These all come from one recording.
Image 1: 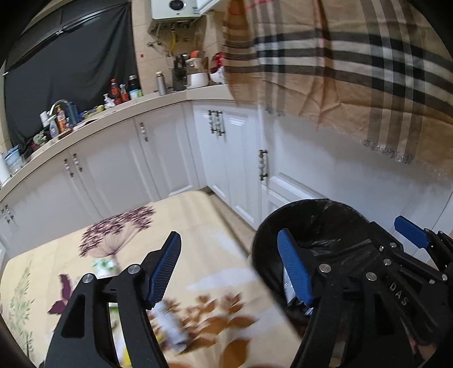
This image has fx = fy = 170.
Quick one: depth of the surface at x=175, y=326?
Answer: 11.6 cm.
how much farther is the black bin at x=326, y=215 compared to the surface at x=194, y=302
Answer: 20.9 cm.
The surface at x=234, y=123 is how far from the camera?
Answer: 65.8 cm.
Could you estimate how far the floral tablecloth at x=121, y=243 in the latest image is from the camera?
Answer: 22.8 cm.
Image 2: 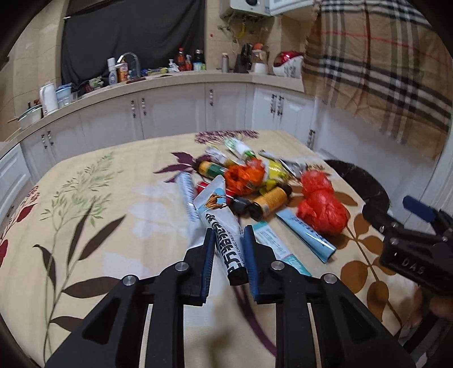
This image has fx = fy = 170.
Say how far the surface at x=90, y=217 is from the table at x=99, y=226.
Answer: 3.3 cm.
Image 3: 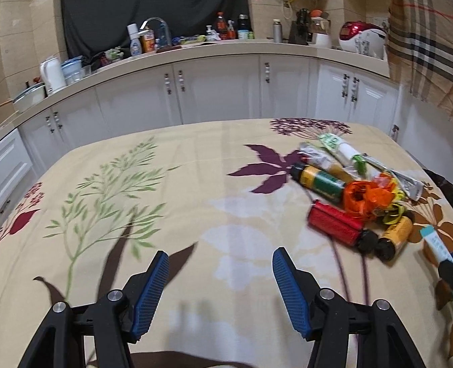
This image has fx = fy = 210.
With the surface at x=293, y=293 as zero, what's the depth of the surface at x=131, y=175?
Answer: 19.5 cm.
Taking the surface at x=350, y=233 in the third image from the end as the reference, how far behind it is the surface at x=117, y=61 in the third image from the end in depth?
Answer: 59.8 cm.
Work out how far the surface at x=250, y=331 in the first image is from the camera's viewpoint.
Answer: 12.3 cm.
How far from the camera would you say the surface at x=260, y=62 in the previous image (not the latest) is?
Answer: 110.7 cm.
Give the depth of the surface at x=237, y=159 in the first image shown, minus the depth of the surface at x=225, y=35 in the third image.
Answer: -52.9 cm.
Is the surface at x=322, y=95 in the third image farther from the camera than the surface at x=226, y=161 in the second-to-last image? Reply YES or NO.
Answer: YES.
